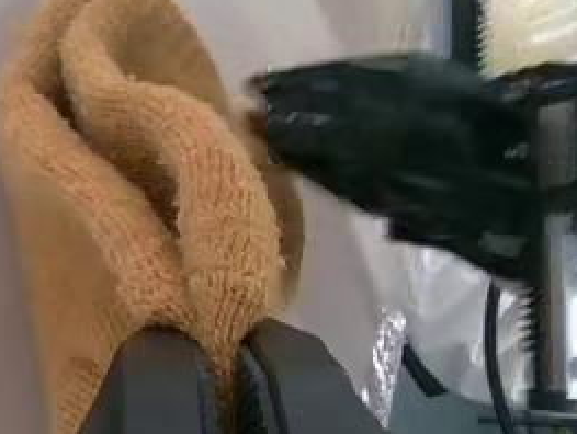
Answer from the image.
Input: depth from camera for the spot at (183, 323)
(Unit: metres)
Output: The depth is 0.090 m.
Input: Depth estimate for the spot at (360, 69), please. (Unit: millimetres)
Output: 192 mm.
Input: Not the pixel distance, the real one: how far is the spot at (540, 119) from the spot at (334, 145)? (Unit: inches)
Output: Close to 2.0 in.
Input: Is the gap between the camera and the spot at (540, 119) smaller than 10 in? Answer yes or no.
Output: Yes
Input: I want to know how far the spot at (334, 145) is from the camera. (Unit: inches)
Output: It's roughly 7.4 in from the lens.
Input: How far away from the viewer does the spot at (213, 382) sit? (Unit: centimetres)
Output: I'd say 8.2 cm.
